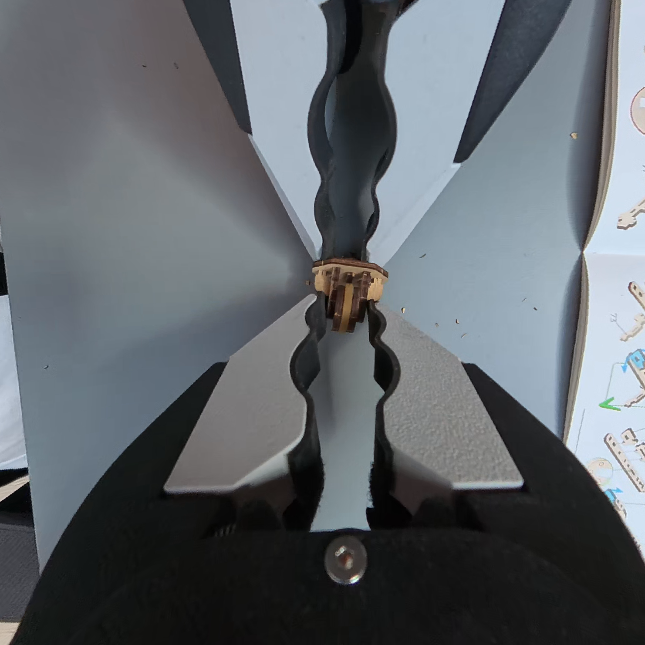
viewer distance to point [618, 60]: 0.131 m
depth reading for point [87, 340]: 0.176 m
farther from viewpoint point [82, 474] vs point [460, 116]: point [82, 474]
